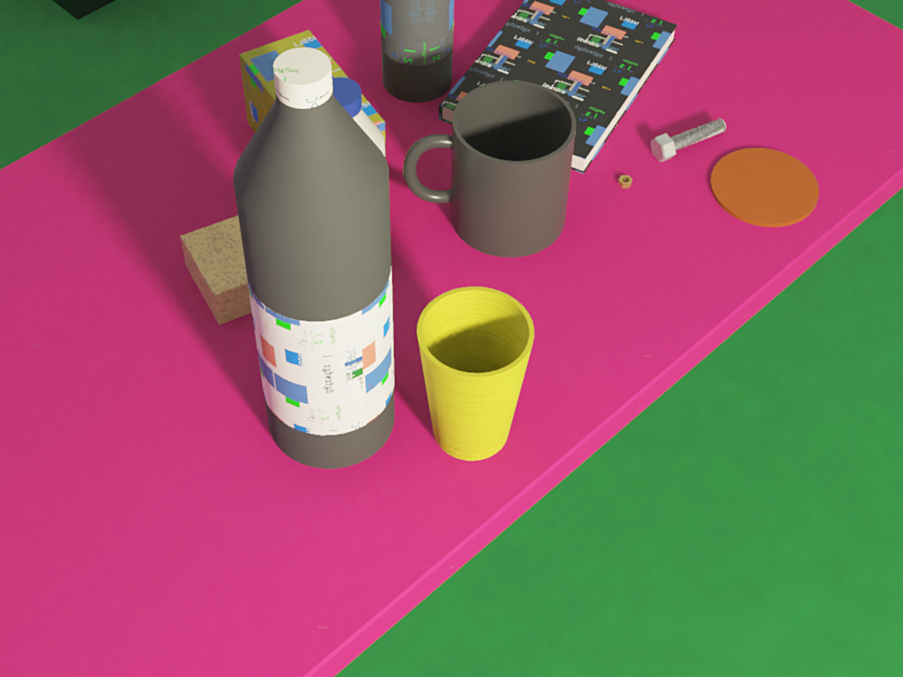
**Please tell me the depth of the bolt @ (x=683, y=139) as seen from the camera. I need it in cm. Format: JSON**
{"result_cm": 113.0}

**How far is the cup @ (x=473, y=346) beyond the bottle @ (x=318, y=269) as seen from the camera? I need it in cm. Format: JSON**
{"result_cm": 15.3}

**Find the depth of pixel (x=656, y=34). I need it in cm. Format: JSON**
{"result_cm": 121.0}

